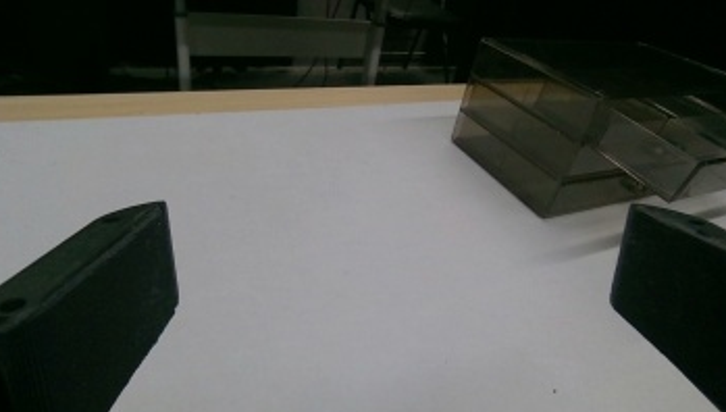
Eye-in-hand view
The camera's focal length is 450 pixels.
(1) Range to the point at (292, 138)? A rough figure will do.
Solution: 16 in
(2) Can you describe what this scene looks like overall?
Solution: Two dark gripper fingers reach in from the left and right over a table with a white surface and a wooden edge. A smoky, see-through drawer unit sits on the right side of the table. The background is dim, with what looks like some furniture legs beyond the table.
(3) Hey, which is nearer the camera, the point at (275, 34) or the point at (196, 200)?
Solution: the point at (196, 200)
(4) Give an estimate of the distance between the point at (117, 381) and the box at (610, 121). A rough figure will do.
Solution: 13 in
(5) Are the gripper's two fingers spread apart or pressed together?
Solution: The gripper's two fingers are spread apart.
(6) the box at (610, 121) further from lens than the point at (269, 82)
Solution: no
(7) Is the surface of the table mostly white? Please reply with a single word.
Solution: Yes
